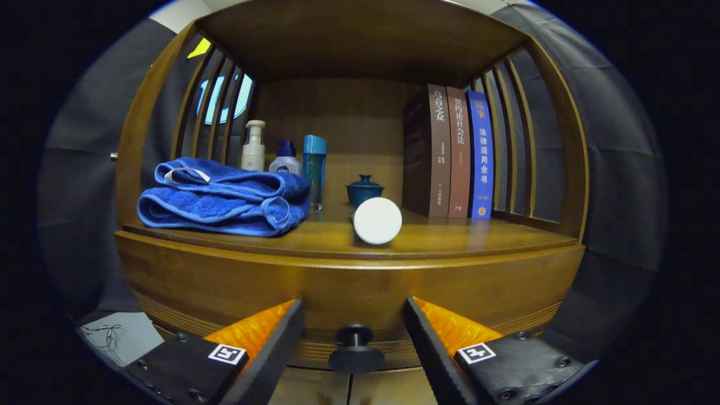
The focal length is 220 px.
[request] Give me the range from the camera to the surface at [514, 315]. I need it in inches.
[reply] about 5.7 inches
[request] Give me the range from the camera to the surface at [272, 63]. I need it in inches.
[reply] about 14.4 inches
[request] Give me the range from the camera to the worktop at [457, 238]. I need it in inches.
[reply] about 7.7 inches
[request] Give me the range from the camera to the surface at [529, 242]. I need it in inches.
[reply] about 6.8 inches
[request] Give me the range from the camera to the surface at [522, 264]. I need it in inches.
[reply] about 5.5 inches
